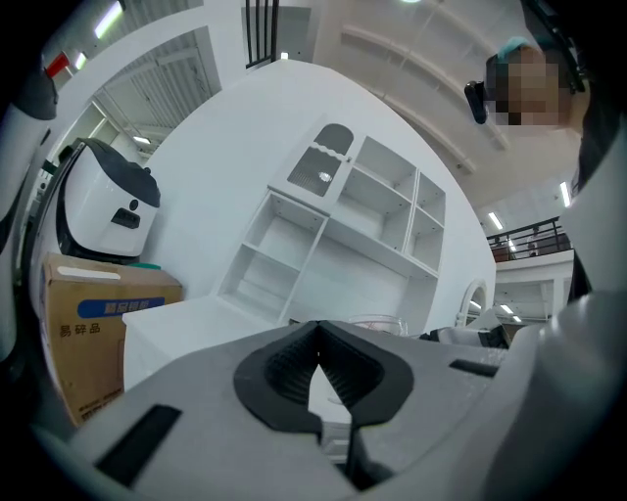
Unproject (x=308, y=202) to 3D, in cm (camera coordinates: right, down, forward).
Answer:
(-3.0, -20.5, 61.9)

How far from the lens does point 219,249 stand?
30.26 inches

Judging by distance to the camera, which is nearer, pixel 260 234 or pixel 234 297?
pixel 234 297

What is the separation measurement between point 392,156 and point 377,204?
0.362 m

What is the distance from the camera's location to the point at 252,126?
93.2 cm

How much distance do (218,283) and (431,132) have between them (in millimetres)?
6382

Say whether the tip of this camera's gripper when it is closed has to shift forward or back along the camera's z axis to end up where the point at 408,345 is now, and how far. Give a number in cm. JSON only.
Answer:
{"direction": "back", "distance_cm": 4.8}

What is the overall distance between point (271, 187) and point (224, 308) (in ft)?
1.747

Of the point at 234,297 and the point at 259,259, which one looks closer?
the point at 234,297

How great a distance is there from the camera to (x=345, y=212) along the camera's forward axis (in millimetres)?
948

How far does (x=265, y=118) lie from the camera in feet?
3.162

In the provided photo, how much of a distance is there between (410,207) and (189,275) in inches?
52.94

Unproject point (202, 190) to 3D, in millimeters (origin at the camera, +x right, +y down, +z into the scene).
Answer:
(-743, -392, 799)

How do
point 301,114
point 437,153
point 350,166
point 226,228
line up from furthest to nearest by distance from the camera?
point 437,153 → point 301,114 → point 226,228 → point 350,166

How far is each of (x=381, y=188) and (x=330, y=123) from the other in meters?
0.507

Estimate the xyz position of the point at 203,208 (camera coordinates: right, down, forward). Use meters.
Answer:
(-0.701, -0.256, 0.784)

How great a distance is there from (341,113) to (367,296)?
1.631m

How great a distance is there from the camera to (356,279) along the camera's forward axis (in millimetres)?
886

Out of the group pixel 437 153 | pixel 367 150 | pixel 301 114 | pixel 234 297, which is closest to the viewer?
pixel 234 297

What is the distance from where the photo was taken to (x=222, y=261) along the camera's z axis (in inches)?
29.92

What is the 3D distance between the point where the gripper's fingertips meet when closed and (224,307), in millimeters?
546

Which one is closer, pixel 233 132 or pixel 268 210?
pixel 268 210

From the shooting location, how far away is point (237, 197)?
828 millimetres

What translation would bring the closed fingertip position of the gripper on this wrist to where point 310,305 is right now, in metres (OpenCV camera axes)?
(-0.037, 0.267, 0.699)

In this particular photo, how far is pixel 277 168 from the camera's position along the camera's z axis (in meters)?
0.900

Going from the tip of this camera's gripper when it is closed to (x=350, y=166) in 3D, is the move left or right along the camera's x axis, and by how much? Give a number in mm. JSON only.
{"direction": "right", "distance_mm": 173}

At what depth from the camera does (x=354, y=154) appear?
71.8cm
